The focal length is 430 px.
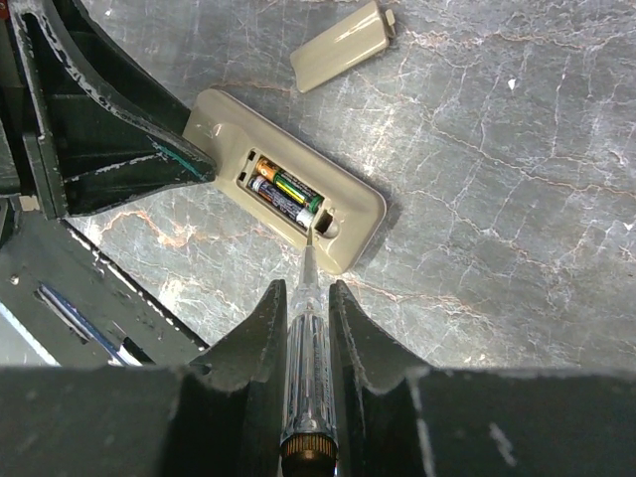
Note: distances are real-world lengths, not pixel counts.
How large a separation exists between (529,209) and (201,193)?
192mm

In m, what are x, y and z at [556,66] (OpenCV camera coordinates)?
(0.103, -0.074, 0.185)

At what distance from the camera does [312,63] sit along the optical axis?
229 mm

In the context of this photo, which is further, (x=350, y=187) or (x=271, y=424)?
(x=350, y=187)

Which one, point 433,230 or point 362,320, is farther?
point 433,230

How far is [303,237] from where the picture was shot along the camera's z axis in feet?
0.74

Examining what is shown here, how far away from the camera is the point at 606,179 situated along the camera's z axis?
0.597 feet

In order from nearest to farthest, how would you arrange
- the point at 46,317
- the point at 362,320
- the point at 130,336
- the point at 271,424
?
the point at 271,424
the point at 362,320
the point at 130,336
the point at 46,317

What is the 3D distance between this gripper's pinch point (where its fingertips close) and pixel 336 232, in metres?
0.07

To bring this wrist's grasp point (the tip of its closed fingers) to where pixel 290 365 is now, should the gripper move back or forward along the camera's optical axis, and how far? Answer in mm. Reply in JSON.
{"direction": "back", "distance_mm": 43}

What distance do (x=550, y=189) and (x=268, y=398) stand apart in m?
0.17

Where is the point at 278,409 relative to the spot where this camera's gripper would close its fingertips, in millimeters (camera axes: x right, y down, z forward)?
(-5, 17, -64)

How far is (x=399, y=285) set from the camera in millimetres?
228

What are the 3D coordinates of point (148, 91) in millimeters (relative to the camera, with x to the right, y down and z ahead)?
(-95, -82, 240)

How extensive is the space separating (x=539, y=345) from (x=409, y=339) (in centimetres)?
6.2

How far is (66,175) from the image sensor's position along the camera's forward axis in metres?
0.19

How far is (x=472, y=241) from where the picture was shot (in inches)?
8.24

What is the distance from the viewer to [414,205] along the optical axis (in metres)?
0.22

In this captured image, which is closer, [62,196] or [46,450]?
[46,450]

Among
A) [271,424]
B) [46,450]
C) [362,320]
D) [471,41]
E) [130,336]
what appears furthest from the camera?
[130,336]

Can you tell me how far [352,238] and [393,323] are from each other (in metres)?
0.05

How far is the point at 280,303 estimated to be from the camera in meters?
0.12

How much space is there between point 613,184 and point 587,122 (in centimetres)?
2.8

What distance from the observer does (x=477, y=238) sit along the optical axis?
208mm

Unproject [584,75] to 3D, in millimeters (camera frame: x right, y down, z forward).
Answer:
(113, -69, 181)

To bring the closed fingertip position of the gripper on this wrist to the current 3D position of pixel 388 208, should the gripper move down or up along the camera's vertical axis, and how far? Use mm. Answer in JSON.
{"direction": "up", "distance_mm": 33}

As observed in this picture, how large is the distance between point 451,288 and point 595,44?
0.12 meters
